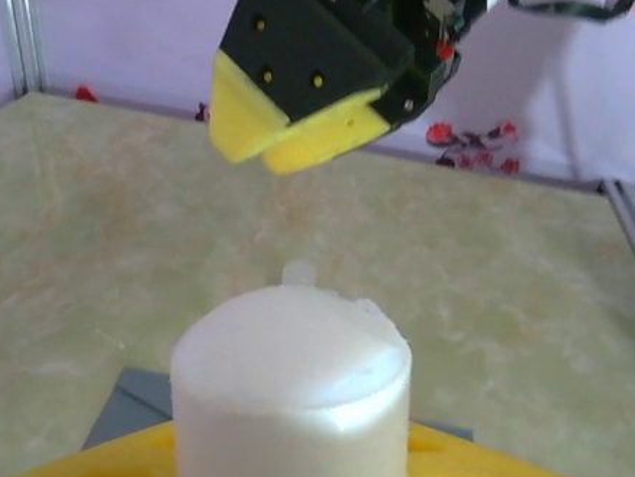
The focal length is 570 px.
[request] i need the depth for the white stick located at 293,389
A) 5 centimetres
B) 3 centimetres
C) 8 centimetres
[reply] A
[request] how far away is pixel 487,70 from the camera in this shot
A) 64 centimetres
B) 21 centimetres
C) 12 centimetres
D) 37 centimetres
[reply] A
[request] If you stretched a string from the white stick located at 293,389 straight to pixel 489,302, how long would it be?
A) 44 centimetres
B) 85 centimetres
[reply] A
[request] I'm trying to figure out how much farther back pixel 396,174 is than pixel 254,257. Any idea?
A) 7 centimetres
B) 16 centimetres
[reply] B
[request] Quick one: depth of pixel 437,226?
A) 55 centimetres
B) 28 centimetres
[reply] A
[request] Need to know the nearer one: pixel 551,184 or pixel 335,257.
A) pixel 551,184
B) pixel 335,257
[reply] B
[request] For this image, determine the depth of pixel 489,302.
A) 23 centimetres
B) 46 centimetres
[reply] B
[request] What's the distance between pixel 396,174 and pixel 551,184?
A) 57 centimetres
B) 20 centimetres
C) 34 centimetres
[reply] B
